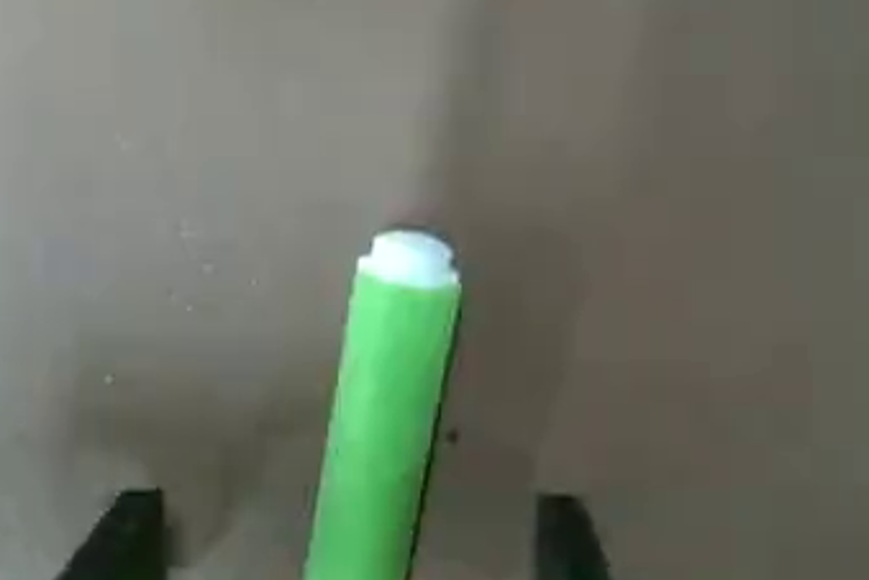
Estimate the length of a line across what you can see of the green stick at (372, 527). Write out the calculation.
Physical size: about 1.6 cm
Edges: (313, 517), (419, 535)
Size in pixels = sqrt((419 - 313)^2 + (535 - 517)^2) = 108 px
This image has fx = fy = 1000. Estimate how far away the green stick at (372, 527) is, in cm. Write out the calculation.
Distance = focal length * physical size / size in pixels = 1000 * 1.6 / 108 = 14.8 cm
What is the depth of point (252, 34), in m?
0.14
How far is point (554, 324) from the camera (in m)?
0.15
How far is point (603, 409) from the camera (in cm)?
14.8
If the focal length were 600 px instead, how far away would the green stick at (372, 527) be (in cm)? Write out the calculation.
Distance = focal length * physical size / size in pixels = 600 * 1.6 / 108 = 8.9 cm
